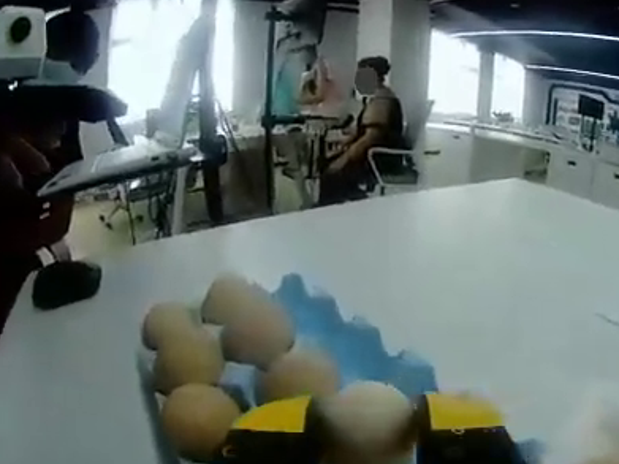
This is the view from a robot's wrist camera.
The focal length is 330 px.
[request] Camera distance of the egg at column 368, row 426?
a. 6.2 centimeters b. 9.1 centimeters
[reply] b.
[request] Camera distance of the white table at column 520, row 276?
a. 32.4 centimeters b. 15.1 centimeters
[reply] a.
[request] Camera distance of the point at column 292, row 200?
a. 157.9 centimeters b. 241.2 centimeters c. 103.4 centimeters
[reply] b.
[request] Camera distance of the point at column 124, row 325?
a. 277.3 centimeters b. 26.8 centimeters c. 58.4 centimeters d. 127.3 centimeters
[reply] b.
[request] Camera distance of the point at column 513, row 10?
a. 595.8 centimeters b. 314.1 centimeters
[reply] b.
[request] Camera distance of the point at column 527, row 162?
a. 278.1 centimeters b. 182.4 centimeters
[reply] a.
